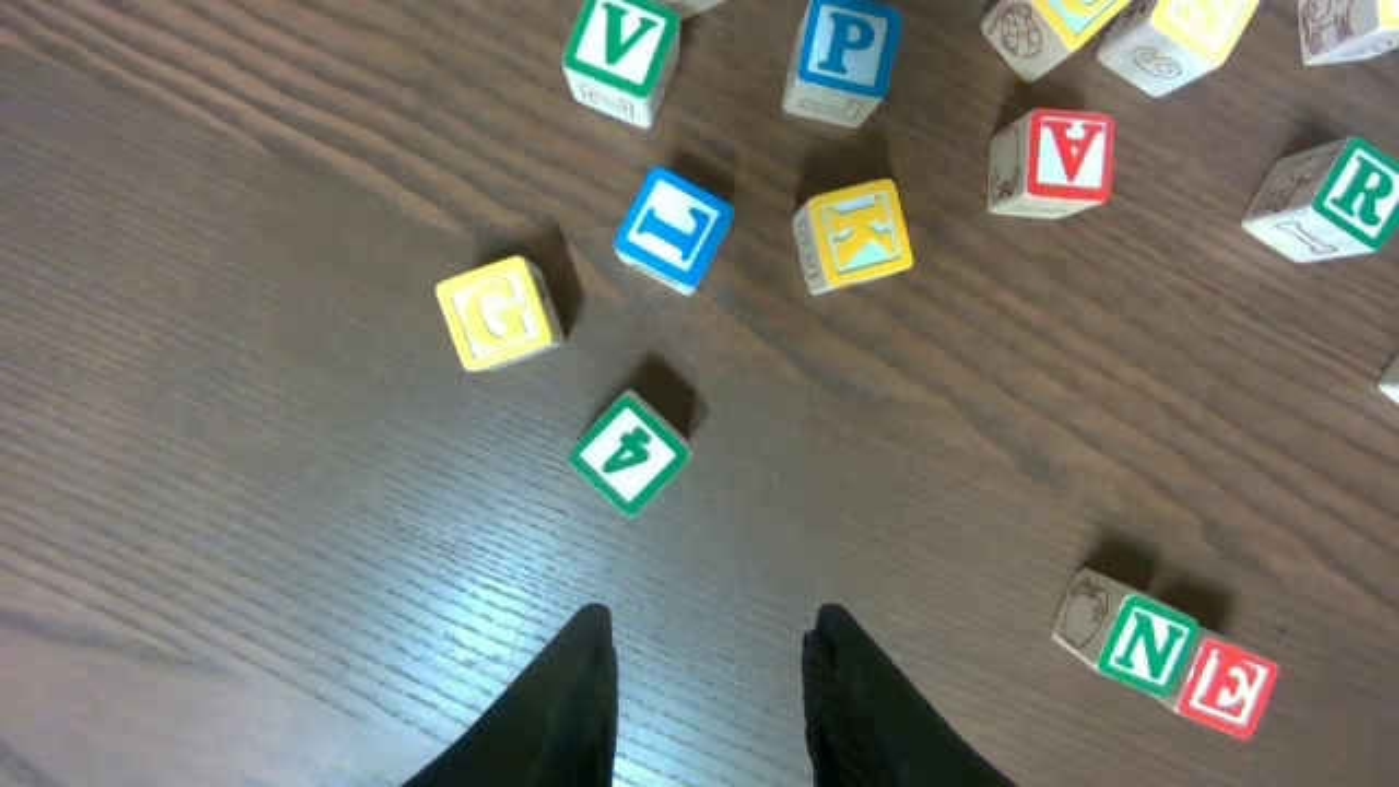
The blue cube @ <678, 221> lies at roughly 229 mm from the camera.
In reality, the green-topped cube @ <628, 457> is 29 mm wide.
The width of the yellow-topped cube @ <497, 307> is 32 mm.
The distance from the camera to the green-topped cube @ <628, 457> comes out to 232 mm.
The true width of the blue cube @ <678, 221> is 30 mm.
